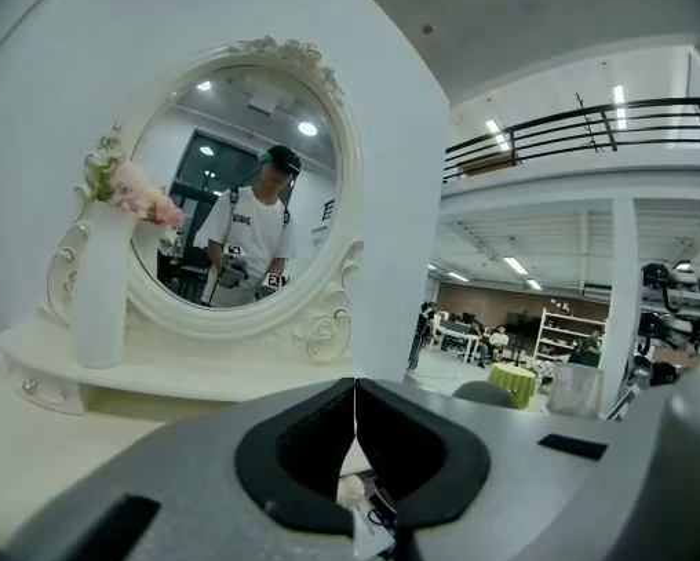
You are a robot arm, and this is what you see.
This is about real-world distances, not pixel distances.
The point at x=382, y=86 and the point at x=411, y=222 are 462 millimetres apart.
Between the point at x=382, y=86 and the point at x=212, y=308, the one closer to the camera is the point at x=212, y=308.
Along the depth axis, the point at x=452, y=302 lies beyond the point at x=396, y=379 by 4777 millimetres.
The z-distance from the camera to the point at x=341, y=88 is 418 millimetres.
Judging by eye, the point at x=411, y=222 is 645 millimetres from the camera.
The distance from the camera to the point at x=193, y=396 is 250 millimetres.
